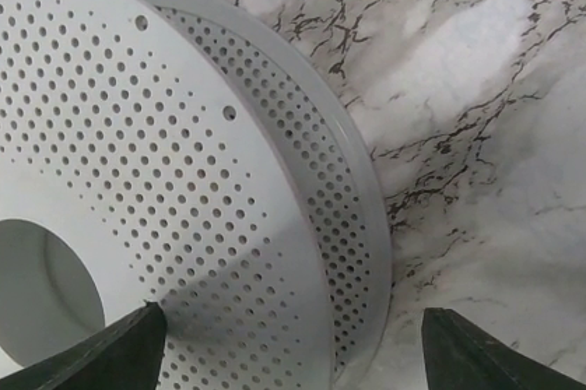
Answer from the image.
1. Which is closer to your fingertips, the spool or the marble?
The spool.
